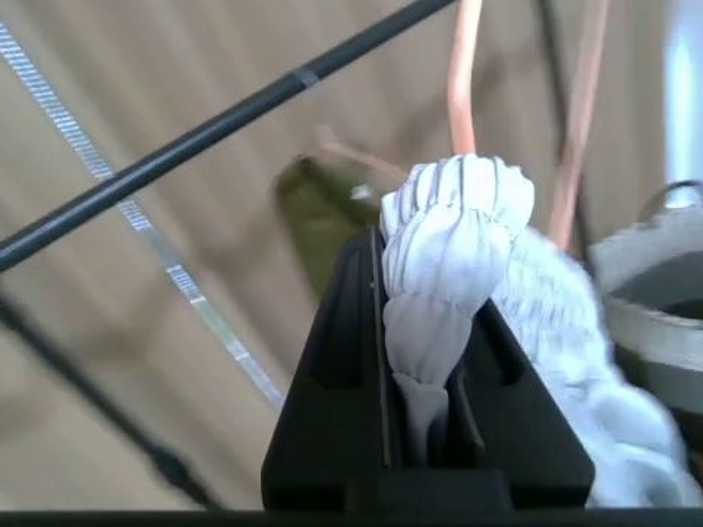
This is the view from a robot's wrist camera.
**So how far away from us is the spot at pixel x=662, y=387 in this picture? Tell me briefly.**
The camera is separated from the spot at pixel x=662, y=387 by 89 cm.

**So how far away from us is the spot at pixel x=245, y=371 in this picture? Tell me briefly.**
The camera is separated from the spot at pixel x=245, y=371 by 78 cm.

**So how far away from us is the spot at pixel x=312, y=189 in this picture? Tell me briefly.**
The camera is separated from the spot at pixel x=312, y=189 by 49 cm.

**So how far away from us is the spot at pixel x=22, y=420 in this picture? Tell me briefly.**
The camera is separated from the spot at pixel x=22, y=420 by 63 cm.

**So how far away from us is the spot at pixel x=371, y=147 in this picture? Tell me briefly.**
The camera is separated from the spot at pixel x=371, y=147 by 80 cm.

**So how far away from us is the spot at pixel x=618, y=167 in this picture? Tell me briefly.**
The camera is separated from the spot at pixel x=618, y=167 by 121 cm.

